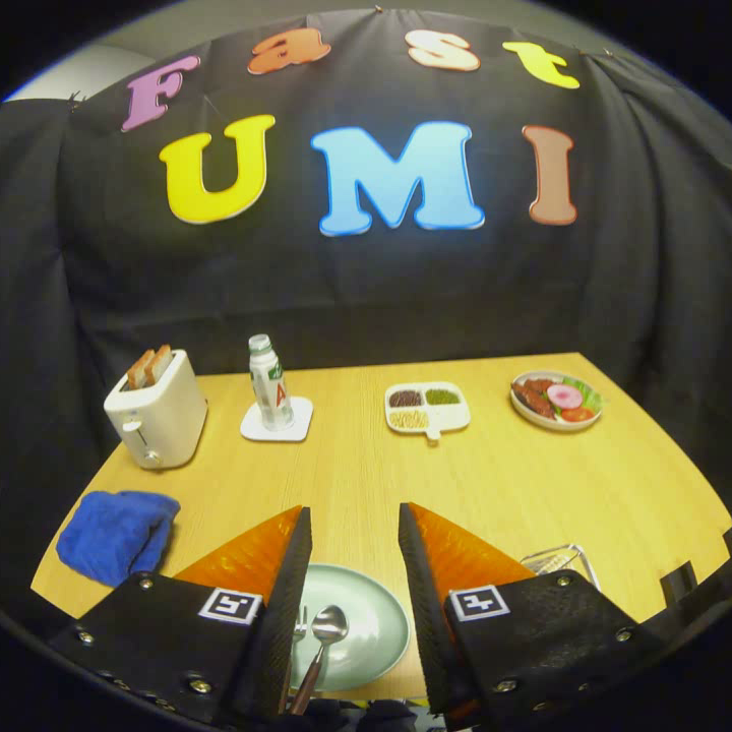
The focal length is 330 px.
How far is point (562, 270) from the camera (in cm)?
73.9
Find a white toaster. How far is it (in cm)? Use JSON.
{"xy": [154, 411], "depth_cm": 43.8}
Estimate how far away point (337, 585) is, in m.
0.30
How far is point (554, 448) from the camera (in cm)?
52.1
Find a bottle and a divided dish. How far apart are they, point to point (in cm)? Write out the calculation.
Bottle: pixel (270, 384), depth ≈ 54.0 cm
Divided dish: pixel (425, 409), depth ≈ 63.9 cm
Offset across the image ≈ 28.1 cm
Depth offset = 63.9 - 54.0 = 9.9 cm
Distance = sqrt(offset across the image^2 + depth offset^2) = sqrt(28.1^2 + 9.9^2) = 29.8 cm
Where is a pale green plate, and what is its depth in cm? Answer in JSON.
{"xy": [366, 620], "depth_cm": 26.1}
